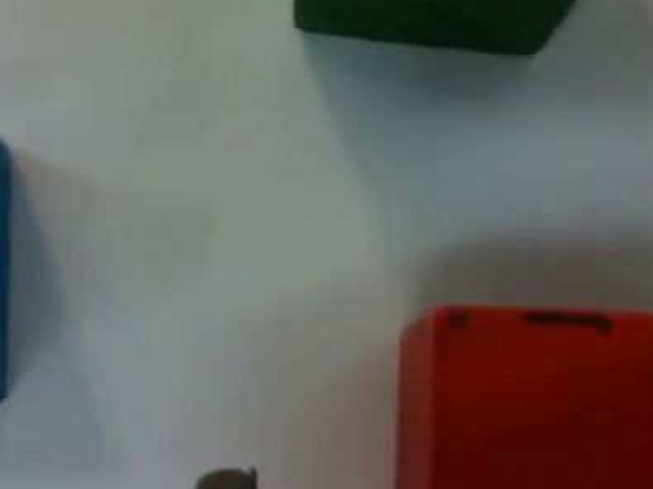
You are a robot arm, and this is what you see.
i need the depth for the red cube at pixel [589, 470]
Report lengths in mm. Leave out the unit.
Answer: 136
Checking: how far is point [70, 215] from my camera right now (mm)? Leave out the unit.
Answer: 189
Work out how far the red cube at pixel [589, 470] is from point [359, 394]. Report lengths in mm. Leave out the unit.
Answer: 57
